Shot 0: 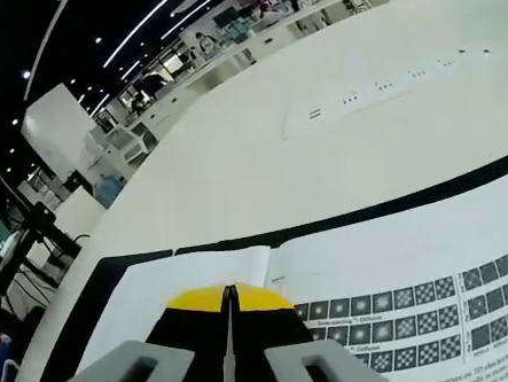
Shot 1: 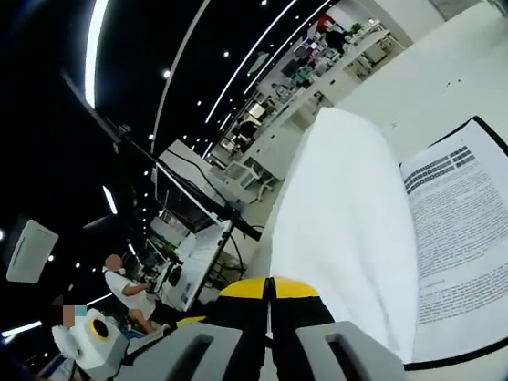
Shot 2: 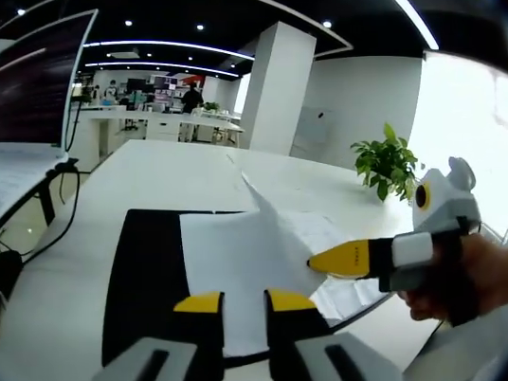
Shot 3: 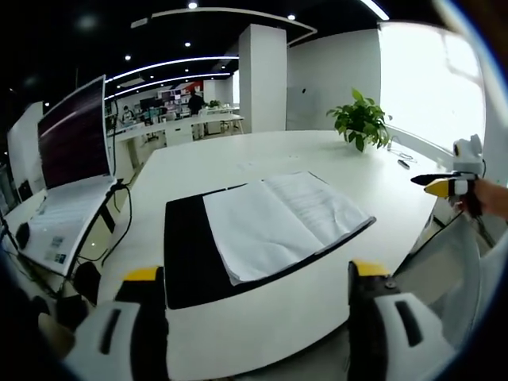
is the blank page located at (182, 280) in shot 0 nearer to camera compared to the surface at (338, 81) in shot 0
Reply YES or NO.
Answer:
YES
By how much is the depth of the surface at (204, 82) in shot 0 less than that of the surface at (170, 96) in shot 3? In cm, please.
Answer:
144.4
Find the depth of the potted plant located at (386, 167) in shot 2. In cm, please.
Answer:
77.9
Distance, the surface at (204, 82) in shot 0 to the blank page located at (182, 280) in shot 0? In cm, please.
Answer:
278.9
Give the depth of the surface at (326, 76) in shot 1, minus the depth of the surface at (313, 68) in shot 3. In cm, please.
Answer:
-46.3
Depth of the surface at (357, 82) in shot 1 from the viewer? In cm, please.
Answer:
198.7
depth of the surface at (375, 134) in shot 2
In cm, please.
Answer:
239.8
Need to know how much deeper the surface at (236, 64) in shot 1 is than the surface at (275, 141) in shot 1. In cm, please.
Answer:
179.0
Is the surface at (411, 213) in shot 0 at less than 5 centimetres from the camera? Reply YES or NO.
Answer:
NO
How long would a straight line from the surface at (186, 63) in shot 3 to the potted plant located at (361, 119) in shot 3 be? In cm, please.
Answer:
626.7
